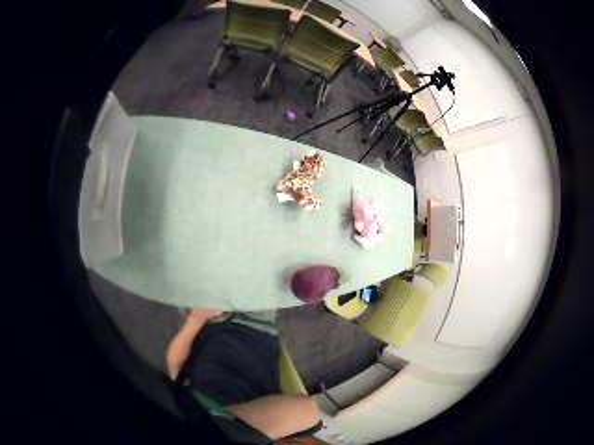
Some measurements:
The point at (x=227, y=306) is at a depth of 10.8 inches.
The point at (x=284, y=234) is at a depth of 13.5 inches.
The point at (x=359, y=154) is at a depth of 60.3 inches.
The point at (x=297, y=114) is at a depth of 47.8 inches.
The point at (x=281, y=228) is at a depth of 13.4 inches.
